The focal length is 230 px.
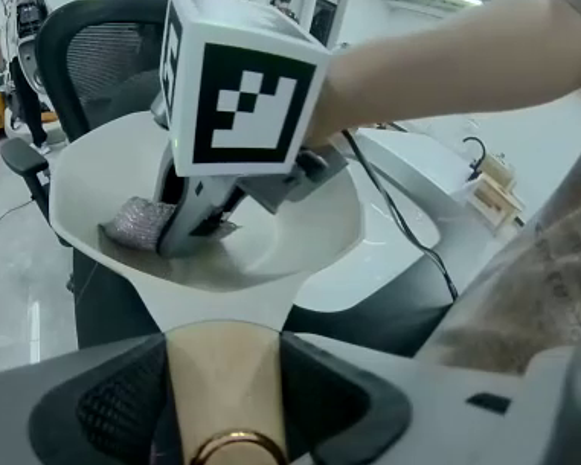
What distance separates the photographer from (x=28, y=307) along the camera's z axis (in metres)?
0.622

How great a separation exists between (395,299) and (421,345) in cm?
6.1

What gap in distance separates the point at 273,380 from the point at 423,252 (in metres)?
0.353

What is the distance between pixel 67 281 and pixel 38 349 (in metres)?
0.387

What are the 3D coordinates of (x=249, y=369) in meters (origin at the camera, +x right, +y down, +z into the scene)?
(-0.014, 0.055, 0.083)

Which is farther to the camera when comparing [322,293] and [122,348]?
[322,293]

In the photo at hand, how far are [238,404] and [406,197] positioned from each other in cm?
53.2

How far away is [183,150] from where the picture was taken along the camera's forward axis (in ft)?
0.279

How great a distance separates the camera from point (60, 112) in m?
0.208

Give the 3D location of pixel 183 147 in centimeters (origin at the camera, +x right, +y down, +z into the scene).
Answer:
(-4.3, -3.6, 8.4)

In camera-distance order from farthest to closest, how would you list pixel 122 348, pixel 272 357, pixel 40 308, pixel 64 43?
pixel 40 308
pixel 64 43
pixel 272 357
pixel 122 348

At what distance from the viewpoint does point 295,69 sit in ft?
0.279

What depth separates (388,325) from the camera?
25.2cm

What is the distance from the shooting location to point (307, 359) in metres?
0.075

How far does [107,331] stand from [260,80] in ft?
0.718

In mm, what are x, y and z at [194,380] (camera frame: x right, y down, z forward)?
(-34, 58, 74)

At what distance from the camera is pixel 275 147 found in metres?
0.109

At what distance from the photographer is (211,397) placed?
72mm

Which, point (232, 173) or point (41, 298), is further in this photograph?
point (41, 298)

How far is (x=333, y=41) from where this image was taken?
12.284ft

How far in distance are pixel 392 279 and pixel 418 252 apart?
9.7 cm

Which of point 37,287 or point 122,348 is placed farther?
point 37,287

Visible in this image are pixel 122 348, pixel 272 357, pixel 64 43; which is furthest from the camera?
pixel 64 43
